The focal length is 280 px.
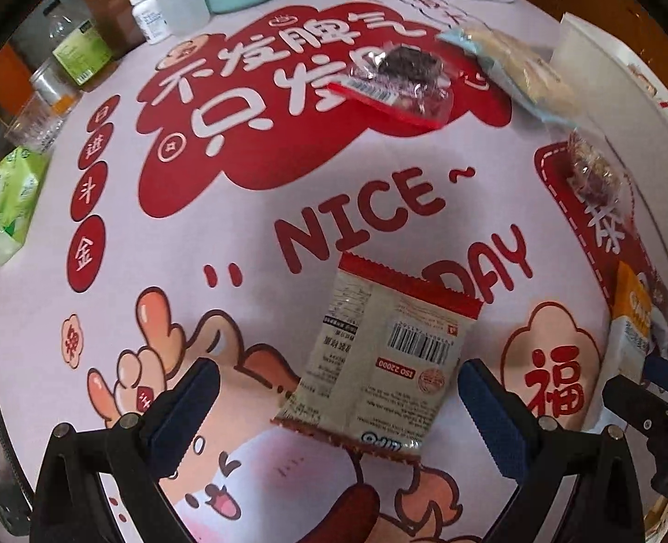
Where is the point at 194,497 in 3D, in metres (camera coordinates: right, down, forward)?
(-0.079, 0.127, 0.108)

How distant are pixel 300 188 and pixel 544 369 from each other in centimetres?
17.2

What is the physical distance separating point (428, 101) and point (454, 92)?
35 millimetres

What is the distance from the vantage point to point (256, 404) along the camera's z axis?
0.124m

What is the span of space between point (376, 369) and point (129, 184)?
21.4 centimetres

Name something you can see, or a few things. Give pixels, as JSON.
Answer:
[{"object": "green tissue pack", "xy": [8, 208]}, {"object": "red-edged clear wrapper", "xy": [398, 78]}]

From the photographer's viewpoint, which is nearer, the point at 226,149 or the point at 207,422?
the point at 207,422

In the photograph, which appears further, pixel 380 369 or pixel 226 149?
pixel 226 149

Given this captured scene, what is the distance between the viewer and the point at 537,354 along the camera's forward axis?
0.396 ft

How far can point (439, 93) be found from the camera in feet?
0.542

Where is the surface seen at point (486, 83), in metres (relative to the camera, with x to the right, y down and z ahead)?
(0.132, -0.165, 0.181)

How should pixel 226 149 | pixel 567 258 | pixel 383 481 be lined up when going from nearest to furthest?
pixel 383 481 → pixel 567 258 → pixel 226 149

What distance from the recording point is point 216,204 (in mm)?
157

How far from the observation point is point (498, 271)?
0.135 metres

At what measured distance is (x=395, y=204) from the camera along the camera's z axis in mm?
149

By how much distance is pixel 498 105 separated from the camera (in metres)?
0.173

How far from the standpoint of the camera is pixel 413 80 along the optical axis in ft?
0.546

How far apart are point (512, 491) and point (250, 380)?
15.9 centimetres
